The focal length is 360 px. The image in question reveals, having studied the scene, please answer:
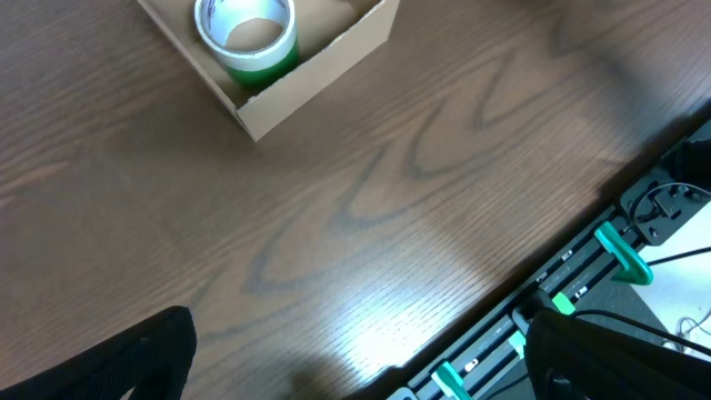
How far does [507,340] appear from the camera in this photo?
0.37 meters

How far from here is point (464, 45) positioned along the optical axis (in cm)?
42.2

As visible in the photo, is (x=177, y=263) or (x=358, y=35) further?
(x=177, y=263)

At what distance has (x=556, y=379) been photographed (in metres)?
0.08

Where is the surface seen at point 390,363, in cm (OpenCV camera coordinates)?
(3.4, 17.0, 37.7)

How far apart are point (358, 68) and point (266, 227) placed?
8.05 inches

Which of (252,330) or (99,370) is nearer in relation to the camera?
(99,370)

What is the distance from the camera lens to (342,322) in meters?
0.38

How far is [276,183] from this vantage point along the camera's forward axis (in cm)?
38.6

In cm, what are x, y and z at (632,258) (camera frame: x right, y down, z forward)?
(28.6, 6.0, 37.2)

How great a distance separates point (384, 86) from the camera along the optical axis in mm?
408

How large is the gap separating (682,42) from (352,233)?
1.567ft

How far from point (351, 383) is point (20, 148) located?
418 millimetres

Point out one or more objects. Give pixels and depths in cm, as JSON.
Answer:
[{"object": "box", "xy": [322, 77], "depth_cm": 36.6}]

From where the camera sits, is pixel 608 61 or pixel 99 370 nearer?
pixel 99 370

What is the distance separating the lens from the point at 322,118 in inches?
15.67

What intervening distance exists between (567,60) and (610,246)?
22.4 cm

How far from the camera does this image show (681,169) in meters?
0.40
